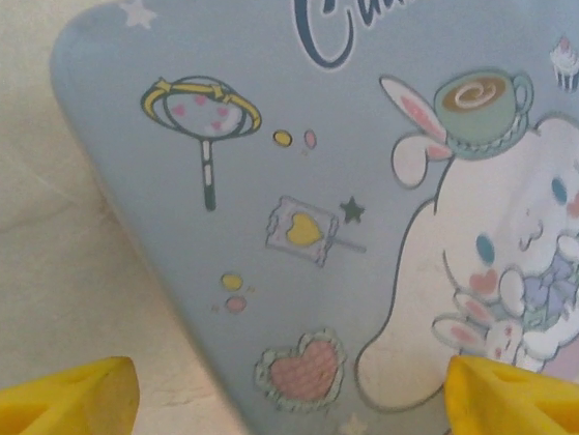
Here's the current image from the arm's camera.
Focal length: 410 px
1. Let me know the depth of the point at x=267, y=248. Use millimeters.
approximately 78 mm
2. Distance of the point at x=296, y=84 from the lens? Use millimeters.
approximately 84 mm
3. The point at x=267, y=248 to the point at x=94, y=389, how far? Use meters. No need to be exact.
approximately 0.04 m
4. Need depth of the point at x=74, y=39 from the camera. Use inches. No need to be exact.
approximately 3 in
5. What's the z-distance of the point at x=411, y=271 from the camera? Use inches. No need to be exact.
approximately 4 in
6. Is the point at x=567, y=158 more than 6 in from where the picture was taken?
no
